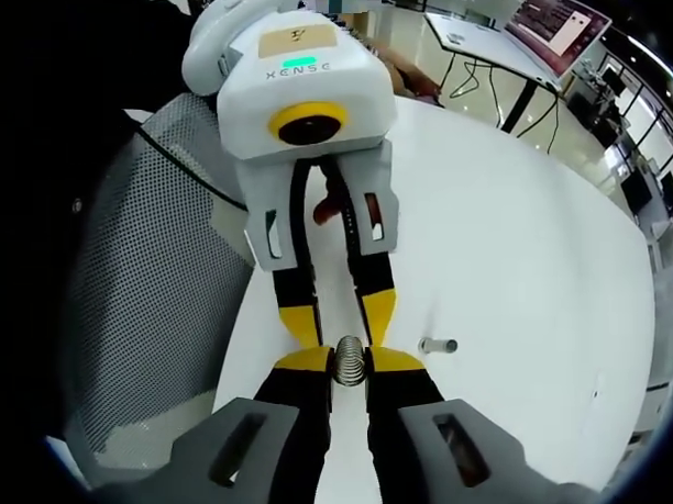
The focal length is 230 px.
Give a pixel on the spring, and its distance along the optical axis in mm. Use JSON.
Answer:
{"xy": [351, 362], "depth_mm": 106}

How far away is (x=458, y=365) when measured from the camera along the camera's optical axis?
195mm

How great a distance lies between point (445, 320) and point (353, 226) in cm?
15.9

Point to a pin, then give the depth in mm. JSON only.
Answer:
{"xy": [437, 346], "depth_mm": 168}

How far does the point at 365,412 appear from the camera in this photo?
182 mm

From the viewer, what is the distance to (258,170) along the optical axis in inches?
4.36

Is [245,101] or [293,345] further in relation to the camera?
[293,345]

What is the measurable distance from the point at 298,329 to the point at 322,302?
8.8 centimetres

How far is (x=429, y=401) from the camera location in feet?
0.20

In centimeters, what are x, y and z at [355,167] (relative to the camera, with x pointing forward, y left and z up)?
(11.3, -1.0, 4.3)

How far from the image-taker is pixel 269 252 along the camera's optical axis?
0.414 feet

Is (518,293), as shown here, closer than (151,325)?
No

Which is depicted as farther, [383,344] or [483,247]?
[483,247]

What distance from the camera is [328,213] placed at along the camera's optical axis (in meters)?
0.16

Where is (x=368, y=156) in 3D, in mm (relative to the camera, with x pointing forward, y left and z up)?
(112, -17, 49)

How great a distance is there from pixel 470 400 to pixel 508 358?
67 millimetres

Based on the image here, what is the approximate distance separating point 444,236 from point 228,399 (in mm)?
298

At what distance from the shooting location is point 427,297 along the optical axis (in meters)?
0.22

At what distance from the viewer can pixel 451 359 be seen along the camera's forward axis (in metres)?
0.20
